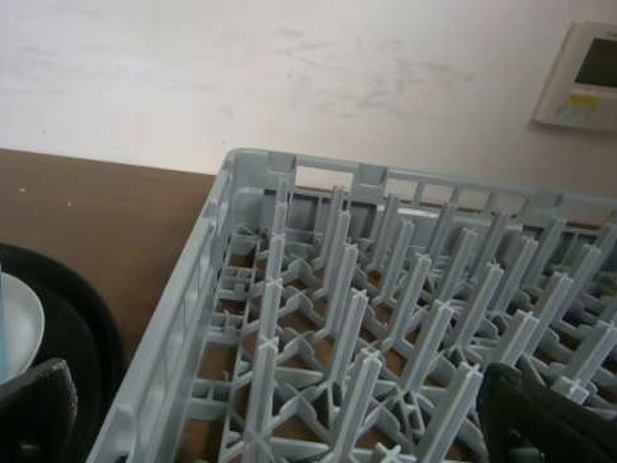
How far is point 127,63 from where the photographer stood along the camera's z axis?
53.1cm

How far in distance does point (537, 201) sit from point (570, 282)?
0.17m

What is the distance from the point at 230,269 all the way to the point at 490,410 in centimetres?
31.8

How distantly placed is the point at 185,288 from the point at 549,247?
1.218 feet

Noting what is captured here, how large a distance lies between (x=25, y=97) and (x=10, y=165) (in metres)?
0.10

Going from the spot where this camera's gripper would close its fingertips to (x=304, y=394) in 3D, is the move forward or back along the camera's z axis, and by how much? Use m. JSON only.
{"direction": "forward", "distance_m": 0.176}

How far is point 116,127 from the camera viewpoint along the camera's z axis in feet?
1.88

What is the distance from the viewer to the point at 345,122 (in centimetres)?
58.4

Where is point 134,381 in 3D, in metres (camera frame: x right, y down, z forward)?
(-0.072, 0.062, 0.166)

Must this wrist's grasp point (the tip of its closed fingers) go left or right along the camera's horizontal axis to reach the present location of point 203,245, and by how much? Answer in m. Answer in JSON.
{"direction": "left", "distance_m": 0.061}

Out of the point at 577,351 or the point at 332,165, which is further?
the point at 332,165

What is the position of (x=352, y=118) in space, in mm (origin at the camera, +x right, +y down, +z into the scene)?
(60, -155, 583)

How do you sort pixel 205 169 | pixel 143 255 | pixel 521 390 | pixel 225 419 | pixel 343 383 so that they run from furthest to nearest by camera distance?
pixel 205 169 → pixel 143 255 → pixel 343 383 → pixel 225 419 → pixel 521 390

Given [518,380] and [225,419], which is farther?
[225,419]

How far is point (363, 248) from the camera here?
1.541 ft

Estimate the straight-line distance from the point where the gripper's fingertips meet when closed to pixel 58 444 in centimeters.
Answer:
4.7

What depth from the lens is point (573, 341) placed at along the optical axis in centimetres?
38.8

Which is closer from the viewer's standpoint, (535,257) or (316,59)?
(535,257)

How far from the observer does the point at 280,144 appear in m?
0.59

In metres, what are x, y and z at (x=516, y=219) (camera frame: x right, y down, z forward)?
(0.221, -0.013, 0.467)

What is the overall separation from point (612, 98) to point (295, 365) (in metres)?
0.55

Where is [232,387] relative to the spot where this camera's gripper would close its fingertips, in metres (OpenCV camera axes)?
(-0.042, 0.069, 0.179)

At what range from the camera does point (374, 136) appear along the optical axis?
0.60 meters

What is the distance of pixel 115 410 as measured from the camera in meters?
0.15

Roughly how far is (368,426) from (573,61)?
0.53m

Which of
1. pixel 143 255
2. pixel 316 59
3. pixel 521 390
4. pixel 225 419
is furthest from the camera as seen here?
pixel 316 59

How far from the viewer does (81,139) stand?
57.6 cm
